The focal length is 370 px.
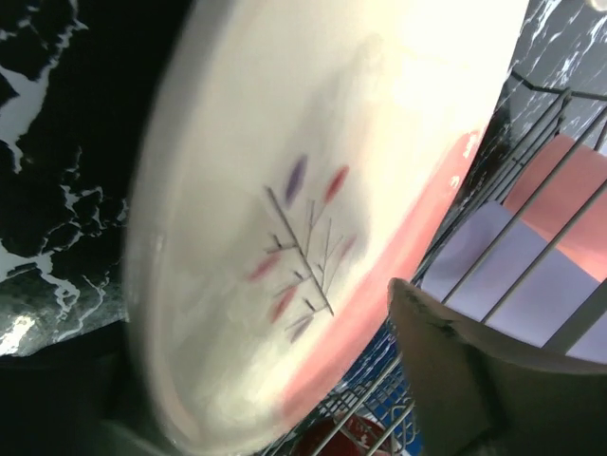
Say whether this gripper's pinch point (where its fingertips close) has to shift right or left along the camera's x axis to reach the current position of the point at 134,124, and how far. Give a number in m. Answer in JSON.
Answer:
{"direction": "left", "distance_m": 0.040}

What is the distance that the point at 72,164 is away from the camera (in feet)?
0.284

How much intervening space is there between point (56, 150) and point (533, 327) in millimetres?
271

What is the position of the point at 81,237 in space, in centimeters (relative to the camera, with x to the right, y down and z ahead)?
(-6.1, 0.2, 9.9)

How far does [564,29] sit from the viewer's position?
0.783 ft

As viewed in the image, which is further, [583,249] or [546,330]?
[583,249]

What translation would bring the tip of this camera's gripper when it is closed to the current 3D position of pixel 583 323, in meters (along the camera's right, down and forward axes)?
(0.146, 0.028, 0.039)

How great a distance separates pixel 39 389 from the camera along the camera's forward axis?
49 millimetres

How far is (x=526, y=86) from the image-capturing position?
0.835ft

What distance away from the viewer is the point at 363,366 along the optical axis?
453 millimetres

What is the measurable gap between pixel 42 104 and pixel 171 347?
0.201 ft

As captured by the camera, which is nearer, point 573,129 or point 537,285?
point 537,285

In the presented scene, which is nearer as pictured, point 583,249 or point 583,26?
point 583,26

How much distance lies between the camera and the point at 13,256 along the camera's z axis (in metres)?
0.090

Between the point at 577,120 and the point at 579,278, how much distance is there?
0.297 m

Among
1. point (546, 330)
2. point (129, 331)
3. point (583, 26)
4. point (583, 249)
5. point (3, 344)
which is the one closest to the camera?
point (129, 331)

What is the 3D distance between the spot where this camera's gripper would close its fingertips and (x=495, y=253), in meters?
0.156

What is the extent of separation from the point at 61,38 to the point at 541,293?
0.267m

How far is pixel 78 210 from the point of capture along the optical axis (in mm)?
94

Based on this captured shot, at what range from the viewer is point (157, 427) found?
0.278 ft

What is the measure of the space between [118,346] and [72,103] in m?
0.052

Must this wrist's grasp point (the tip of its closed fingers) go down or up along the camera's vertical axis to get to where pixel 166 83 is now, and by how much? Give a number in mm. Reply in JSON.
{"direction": "up", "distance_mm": 54}

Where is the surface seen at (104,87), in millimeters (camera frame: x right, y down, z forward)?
(-45, -32, 81)

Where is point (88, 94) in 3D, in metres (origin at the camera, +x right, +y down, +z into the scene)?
(-0.047, -0.030, 0.080)

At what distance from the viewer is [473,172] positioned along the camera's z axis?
0.947 ft

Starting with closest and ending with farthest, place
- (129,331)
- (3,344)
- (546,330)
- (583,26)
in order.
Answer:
1. (129,331)
2. (3,344)
3. (546,330)
4. (583,26)
